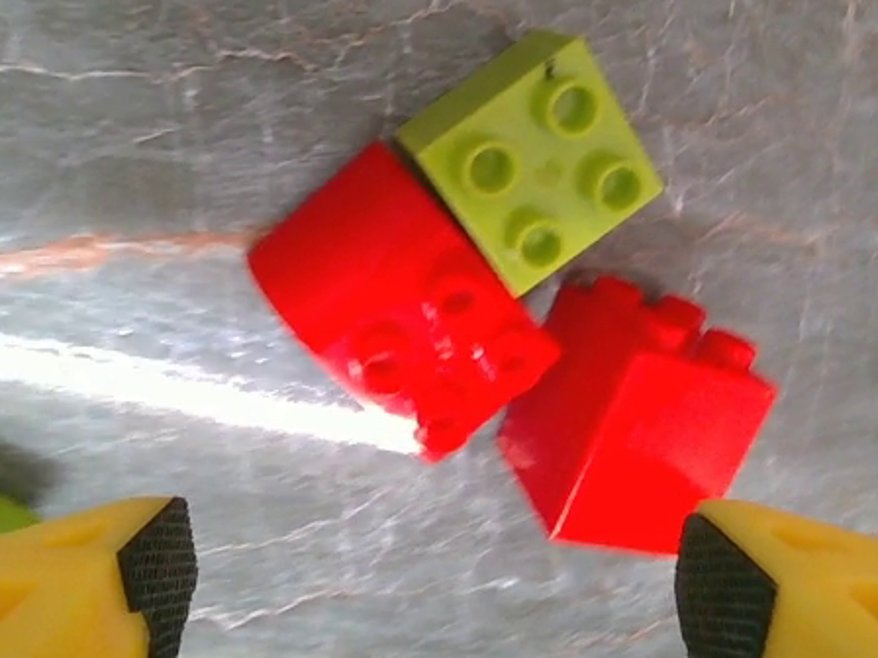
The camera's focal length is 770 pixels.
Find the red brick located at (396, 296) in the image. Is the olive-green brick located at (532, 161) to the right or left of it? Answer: right
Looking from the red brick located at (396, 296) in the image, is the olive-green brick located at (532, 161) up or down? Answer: up
